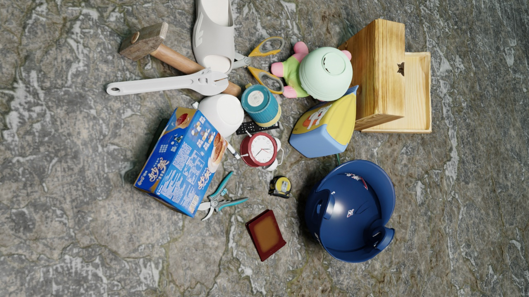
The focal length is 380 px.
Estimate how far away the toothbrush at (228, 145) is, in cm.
98.0
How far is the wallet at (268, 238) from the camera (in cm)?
103.0
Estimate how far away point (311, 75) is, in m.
1.050
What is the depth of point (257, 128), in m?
1.046
